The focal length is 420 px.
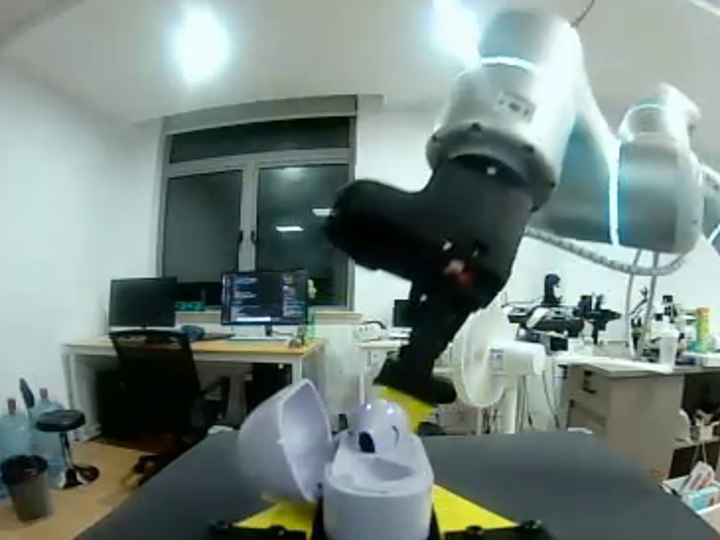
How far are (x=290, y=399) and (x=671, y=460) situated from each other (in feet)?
5.927

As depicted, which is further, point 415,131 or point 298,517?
point 415,131

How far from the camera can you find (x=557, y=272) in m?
2.780

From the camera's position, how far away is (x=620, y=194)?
29.9 cm

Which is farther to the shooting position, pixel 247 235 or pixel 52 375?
pixel 247 235

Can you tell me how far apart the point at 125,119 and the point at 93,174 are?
23.90 inches

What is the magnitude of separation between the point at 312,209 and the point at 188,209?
1085mm

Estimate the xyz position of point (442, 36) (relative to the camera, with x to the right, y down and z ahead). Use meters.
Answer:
(0.458, -1.377, 2.110)

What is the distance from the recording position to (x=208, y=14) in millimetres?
1806

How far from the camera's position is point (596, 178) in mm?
305

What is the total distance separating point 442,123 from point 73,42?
2.556 meters

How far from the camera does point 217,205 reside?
10.702 ft

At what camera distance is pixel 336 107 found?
3.078 metres

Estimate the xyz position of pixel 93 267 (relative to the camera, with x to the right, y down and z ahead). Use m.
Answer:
(-1.962, -0.093, 2.622)

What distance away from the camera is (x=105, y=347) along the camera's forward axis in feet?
7.161

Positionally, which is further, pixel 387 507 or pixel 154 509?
pixel 154 509

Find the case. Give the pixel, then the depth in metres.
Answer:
(375,489), 0.080 metres

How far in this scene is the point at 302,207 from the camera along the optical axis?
10.457 feet
